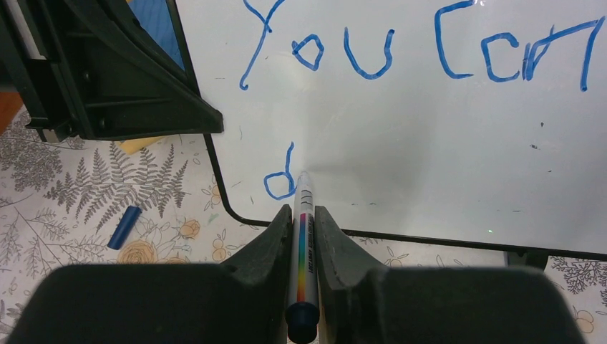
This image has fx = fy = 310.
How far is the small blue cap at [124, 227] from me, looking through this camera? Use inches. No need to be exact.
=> approx. 11 in
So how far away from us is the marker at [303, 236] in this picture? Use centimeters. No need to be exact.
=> approx. 12 cm
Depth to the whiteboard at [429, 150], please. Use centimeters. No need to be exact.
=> approx. 20 cm
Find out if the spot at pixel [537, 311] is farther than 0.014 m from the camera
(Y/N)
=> Y
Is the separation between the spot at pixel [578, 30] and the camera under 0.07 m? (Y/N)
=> N
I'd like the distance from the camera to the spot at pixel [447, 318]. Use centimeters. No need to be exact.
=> approx. 3 cm
